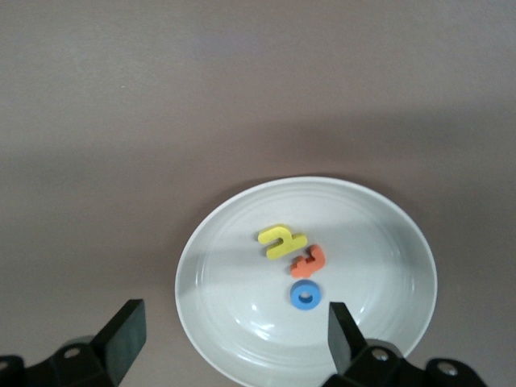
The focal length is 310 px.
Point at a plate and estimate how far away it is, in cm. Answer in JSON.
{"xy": [240, 320], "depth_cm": 26.9}
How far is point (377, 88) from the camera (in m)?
0.211
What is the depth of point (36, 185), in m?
0.245
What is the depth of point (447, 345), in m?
0.276
